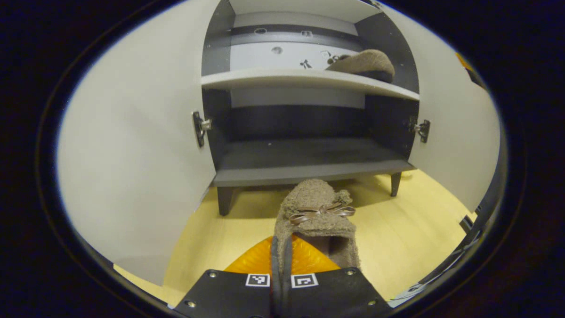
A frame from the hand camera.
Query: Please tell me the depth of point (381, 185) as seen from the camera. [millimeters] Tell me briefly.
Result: Roughly 394 mm from the viewpoint.
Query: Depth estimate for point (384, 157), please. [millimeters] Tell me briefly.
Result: Somewhere near 319 mm.
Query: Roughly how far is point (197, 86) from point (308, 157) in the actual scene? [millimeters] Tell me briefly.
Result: About 266 mm apart.
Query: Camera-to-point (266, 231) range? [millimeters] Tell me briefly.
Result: The depth is 275 mm.
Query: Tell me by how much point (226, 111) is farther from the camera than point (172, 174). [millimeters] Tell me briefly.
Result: Something like 230 mm.
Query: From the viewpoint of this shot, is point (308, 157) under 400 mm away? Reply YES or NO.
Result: YES
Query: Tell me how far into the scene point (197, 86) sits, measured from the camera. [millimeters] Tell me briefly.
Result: The depth is 180 mm.
